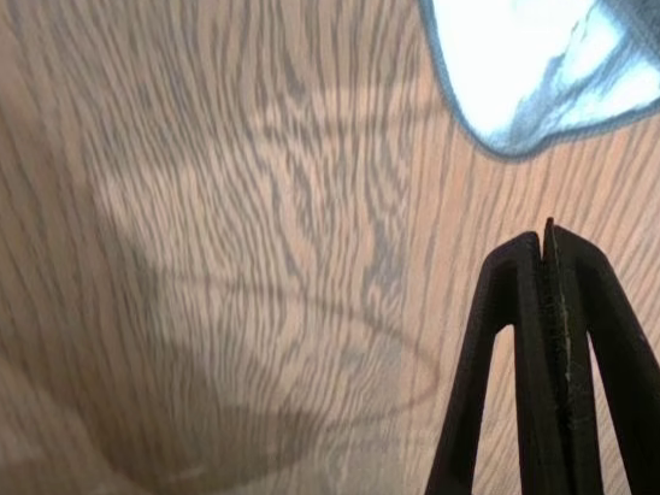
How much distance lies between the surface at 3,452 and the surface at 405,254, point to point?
I'd say 24.5 centimeters.
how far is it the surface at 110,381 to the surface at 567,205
It comes to 24.5 centimeters.
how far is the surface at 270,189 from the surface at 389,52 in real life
Somewhere around 7.9 centimeters.
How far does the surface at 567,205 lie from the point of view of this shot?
36.2 centimeters or so.
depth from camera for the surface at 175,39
The depth is 29.0 centimeters.
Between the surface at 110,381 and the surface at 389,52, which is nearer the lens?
The surface at 389,52 is closest.
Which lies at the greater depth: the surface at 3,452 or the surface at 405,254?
The surface at 3,452 is further.
